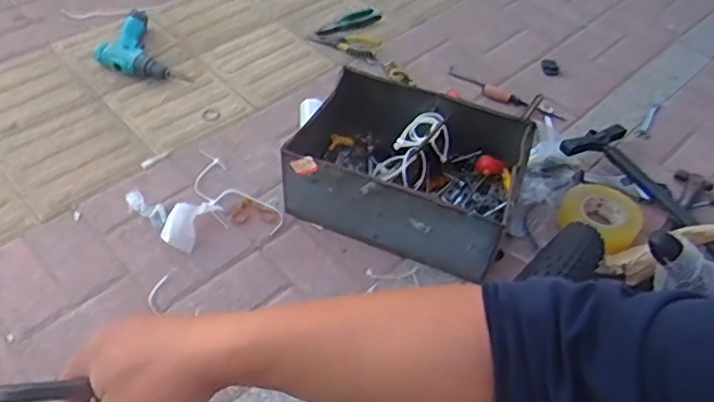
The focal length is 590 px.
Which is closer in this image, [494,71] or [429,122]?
[429,122]

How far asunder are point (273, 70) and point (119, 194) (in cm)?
47.1

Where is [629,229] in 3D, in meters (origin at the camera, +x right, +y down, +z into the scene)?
(0.507, 0.052, 1.096)

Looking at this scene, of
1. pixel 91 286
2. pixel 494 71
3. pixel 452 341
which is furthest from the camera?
pixel 494 71

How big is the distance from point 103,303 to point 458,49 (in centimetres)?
105.2

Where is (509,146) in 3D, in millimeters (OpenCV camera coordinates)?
(298, -106, 1150)

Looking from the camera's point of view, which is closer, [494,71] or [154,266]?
[154,266]

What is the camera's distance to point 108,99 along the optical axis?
1.287 m

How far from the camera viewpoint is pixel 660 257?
962mm

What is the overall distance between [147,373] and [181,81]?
105.1 cm

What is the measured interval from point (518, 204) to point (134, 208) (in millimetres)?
710

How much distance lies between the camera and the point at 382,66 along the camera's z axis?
1395mm

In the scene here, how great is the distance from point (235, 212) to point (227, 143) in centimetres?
18.5

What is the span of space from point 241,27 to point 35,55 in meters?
0.478

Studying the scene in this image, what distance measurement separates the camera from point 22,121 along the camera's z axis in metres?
1.226

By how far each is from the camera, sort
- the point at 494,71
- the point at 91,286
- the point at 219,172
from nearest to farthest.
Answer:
the point at 91,286 → the point at 219,172 → the point at 494,71

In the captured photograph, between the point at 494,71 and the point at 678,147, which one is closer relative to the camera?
the point at 678,147

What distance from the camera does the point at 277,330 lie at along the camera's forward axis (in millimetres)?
380

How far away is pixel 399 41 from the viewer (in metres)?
1.492

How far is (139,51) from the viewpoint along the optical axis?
133.3 centimetres

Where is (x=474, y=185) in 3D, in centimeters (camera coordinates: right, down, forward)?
(22.9, -3.0, 114.4)

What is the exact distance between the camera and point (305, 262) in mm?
1075

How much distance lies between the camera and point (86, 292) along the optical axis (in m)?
1.010
